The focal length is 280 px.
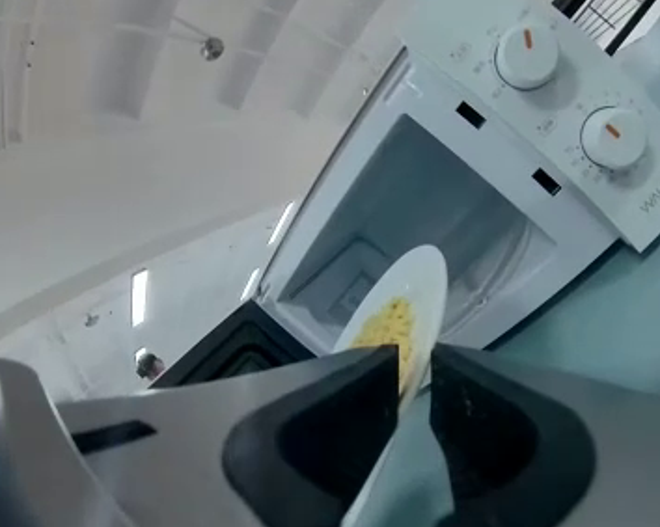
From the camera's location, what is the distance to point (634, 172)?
0.109 meters

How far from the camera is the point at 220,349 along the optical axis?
33.7 cm

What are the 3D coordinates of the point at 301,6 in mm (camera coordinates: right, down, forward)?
(-552, -2990, 2588)

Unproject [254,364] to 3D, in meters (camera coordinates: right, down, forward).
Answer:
(-0.093, 0.122, 0.356)

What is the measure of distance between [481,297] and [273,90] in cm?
410.5

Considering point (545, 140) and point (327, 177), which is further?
point (327, 177)

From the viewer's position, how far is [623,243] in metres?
0.162

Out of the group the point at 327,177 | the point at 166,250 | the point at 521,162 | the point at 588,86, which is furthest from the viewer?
the point at 166,250

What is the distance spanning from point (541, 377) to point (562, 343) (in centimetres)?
18.1

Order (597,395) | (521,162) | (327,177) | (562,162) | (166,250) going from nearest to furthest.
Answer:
1. (597,395)
2. (562,162)
3. (521,162)
4. (327,177)
5. (166,250)

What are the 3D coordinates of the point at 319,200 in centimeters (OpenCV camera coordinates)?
(-1.1, -6.2, 27.9)

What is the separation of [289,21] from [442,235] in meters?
3.650

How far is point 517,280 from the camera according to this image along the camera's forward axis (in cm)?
23.3

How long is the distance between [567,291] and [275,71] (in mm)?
4062

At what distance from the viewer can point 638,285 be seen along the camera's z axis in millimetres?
132

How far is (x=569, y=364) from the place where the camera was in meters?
0.166

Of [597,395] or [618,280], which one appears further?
[618,280]

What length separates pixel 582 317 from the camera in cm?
17.7

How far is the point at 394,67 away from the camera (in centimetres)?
18.5

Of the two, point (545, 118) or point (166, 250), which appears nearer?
point (545, 118)

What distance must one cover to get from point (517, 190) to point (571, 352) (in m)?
0.141

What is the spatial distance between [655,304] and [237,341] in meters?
0.401

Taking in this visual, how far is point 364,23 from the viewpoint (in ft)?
10.710
